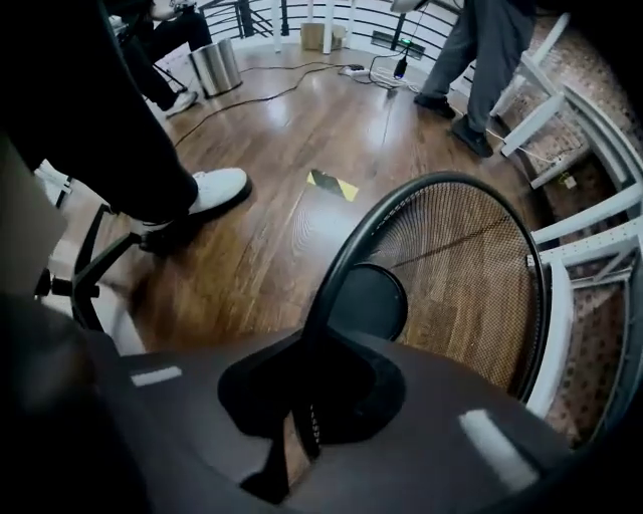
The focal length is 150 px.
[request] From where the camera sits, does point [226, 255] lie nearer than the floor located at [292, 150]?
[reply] Yes.
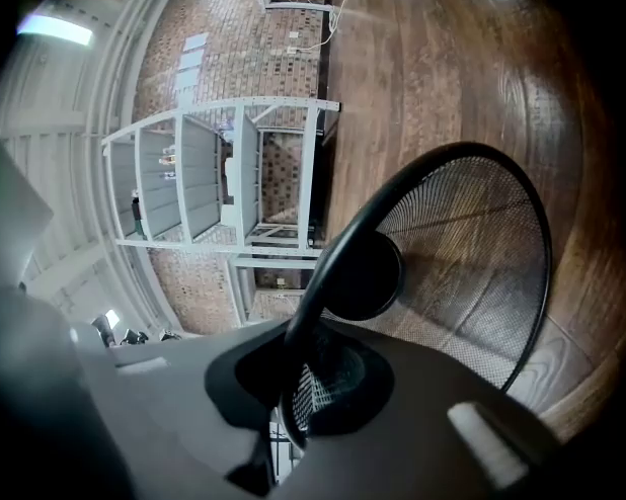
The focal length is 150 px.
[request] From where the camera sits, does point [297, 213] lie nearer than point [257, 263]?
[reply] No.
